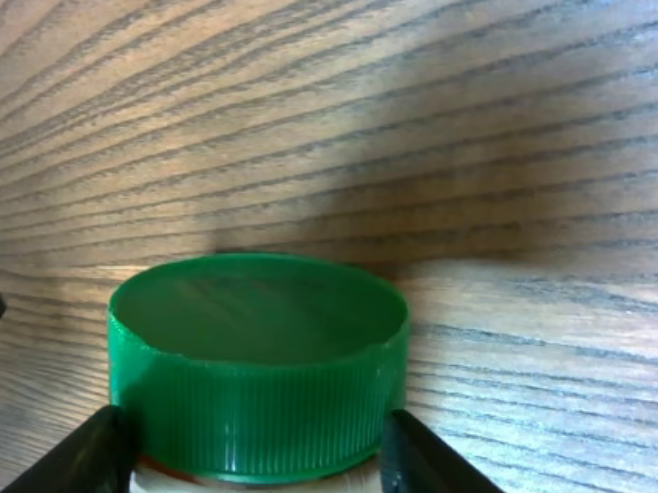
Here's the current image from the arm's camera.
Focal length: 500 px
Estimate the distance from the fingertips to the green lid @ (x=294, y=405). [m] From the end effector fingertips to the green lid @ (x=294, y=405) it is 0.018 m.
